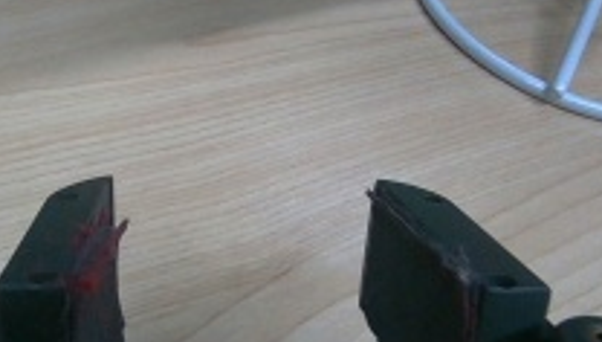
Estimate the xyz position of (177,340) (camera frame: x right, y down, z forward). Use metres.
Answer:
(-0.029, 0.040, 0.144)

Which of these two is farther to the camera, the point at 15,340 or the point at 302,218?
the point at 302,218

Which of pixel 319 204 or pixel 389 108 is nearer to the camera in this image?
pixel 319 204

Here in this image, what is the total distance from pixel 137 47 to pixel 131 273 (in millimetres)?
88

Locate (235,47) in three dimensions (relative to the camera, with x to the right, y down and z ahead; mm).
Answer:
(-23, -42, 220)

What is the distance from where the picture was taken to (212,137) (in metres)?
0.190

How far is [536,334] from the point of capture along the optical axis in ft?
0.259

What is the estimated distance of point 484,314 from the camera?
7.8cm

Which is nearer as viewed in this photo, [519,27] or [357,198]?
[357,198]

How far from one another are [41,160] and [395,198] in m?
0.109

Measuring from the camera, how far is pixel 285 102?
0.208 m

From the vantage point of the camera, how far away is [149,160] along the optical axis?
0.178 meters

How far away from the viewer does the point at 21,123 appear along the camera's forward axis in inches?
6.86

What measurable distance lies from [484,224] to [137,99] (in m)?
0.110

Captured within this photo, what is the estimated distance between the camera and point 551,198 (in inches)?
8.22

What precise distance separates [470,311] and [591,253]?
135mm

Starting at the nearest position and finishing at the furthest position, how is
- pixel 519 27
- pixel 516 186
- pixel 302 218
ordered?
pixel 302 218 → pixel 516 186 → pixel 519 27

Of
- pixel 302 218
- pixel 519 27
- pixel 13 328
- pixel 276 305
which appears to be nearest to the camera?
pixel 13 328

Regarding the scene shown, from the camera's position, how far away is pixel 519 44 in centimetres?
26.1

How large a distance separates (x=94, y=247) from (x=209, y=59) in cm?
13.9

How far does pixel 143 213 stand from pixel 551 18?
194mm

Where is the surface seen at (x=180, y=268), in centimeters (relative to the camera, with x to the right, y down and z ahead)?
(-3.1, 2.5, 15.7)

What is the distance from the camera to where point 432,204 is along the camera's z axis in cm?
9.9
